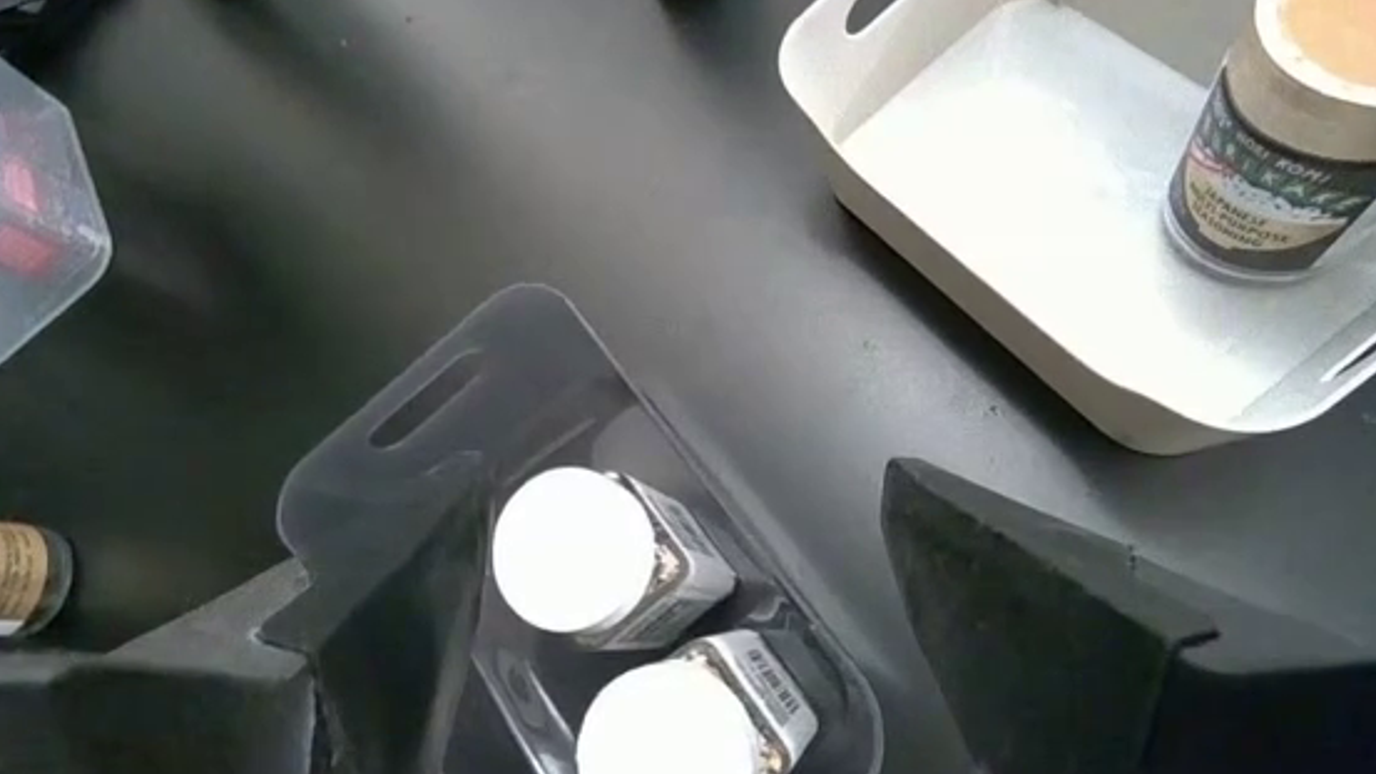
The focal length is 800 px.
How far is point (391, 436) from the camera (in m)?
0.310
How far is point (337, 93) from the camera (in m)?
0.481
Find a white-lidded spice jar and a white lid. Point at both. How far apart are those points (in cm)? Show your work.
White-lidded spice jar: at (613, 571), depth ~ 21.6 cm
White lid: at (668, 740), depth ~ 19.7 cm
Gap across the image ~ 3.9 cm
Depth gap = 21.6 - 19.7 = 1.9 cm
Straight-line distance = sqrt(gap across the image**2 + depth gap**2) = sqrt(3.9**2 + 1.9**2) = 4.3 cm
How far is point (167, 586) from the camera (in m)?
0.406
